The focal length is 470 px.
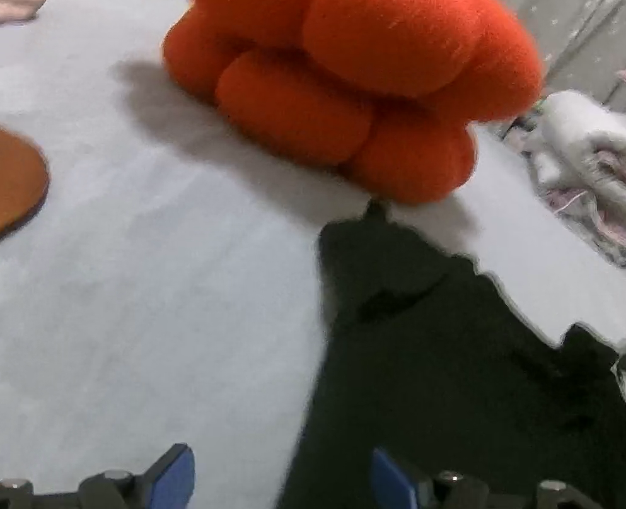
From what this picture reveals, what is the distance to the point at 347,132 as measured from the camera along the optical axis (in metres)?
0.39

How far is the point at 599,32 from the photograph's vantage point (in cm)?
177.4

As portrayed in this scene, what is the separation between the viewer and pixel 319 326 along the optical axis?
0.27m

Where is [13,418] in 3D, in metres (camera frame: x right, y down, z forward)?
(-0.114, 0.058, 0.144)

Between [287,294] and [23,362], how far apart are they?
158mm

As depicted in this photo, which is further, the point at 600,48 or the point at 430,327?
the point at 600,48

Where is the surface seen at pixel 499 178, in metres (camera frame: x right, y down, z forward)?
(0.388, -0.171, 0.929)

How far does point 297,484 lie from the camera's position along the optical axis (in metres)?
0.17

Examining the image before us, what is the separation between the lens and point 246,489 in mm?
165

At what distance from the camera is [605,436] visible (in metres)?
0.28

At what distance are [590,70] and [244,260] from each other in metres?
2.29

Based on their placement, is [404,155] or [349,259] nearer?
[349,259]

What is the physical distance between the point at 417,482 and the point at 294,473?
90 mm

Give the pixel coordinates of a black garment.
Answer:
(450, 377)

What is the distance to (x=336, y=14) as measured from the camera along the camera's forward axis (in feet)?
0.95

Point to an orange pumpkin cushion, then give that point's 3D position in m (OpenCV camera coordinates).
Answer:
(348, 61), at (0.026, -0.136, 0.310)

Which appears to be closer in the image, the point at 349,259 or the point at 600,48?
the point at 349,259

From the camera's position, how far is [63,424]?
153 mm

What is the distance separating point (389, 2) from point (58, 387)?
29.2 centimetres
